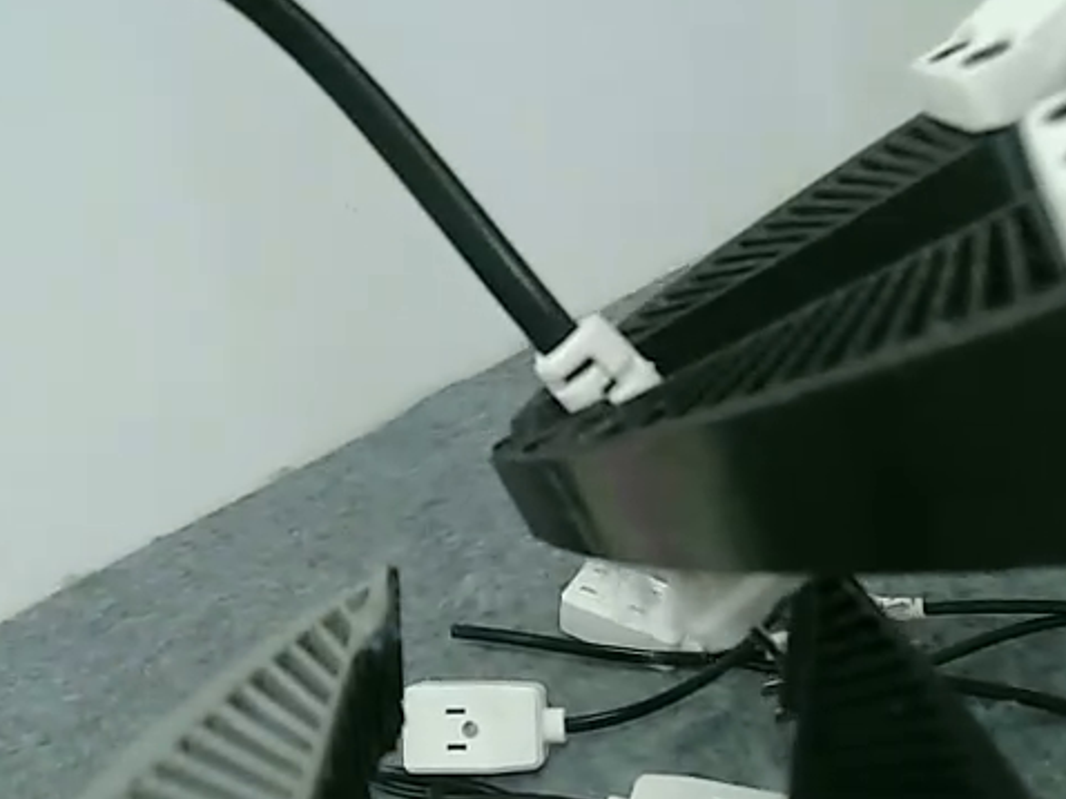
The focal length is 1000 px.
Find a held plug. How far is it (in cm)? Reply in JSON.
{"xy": [592, 362], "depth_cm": 12.3}
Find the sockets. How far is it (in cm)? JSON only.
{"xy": [480, 728], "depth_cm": 34.5}
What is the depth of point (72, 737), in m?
0.412
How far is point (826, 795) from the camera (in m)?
0.086
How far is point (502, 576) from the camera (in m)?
0.446
